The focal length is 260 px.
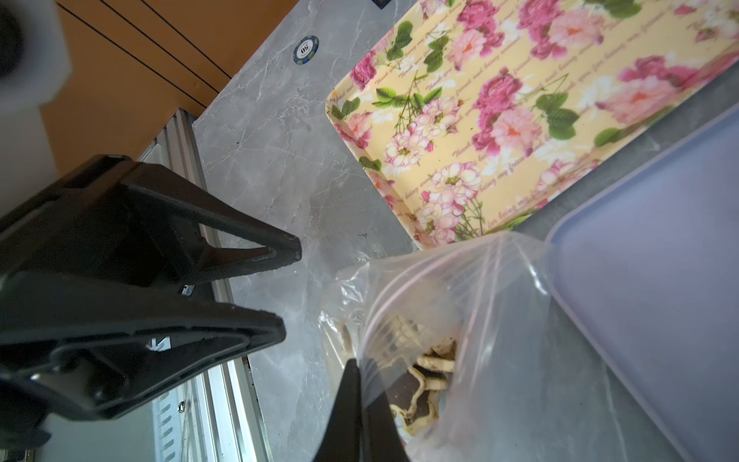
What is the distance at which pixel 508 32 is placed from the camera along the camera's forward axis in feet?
0.69

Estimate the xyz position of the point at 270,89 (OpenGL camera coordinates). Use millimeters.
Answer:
(-124, 175, -356)

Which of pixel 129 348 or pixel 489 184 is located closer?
pixel 129 348

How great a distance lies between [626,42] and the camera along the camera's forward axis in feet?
0.57

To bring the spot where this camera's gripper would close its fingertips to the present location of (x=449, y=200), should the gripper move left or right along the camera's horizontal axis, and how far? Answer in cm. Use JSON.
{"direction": "right", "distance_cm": 6.8}

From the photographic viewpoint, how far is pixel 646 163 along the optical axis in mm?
144

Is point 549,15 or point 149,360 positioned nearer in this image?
point 149,360

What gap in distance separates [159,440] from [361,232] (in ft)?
1.01

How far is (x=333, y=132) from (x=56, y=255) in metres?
0.23

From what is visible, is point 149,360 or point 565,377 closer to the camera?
point 149,360

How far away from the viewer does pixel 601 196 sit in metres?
0.15

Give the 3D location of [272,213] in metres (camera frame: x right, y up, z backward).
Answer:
(-0.100, 0.013, -0.292)

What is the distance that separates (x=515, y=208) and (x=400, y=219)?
80 millimetres

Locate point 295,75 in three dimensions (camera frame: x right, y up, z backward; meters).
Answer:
(-0.085, 0.182, -0.337)

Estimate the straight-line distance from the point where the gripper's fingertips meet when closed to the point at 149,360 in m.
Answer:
0.09

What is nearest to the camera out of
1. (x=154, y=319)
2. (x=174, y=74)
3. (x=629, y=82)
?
(x=154, y=319)

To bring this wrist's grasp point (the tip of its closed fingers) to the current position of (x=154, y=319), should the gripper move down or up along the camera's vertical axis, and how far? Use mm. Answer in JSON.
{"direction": "up", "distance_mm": 22}

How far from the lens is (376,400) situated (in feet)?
0.24

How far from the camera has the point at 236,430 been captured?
9.52 inches

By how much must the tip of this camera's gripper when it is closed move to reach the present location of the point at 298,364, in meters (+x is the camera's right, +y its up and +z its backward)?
(-0.056, -0.064, -0.134)

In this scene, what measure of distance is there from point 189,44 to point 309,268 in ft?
1.37

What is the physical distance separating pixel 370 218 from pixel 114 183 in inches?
6.59

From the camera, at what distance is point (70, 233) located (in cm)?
9.3

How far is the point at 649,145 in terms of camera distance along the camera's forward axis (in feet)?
0.51

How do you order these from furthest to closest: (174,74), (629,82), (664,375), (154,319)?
(174,74) > (629,82) > (664,375) > (154,319)

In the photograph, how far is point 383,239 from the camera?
222mm

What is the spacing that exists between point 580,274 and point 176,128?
582 mm
